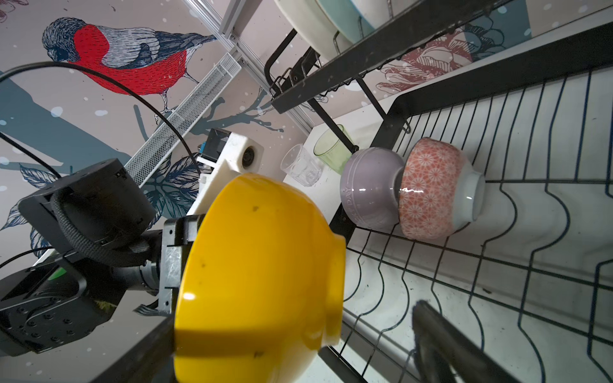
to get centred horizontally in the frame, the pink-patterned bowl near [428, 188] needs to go left.
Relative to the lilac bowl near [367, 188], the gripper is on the left.
